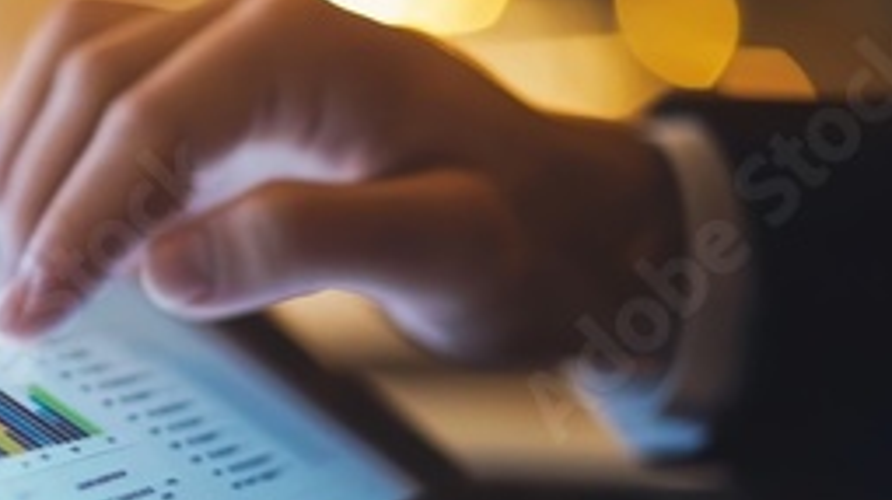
What's the depth of the white shirt cuff seen at (690, 305) in this frame?
23.9 in

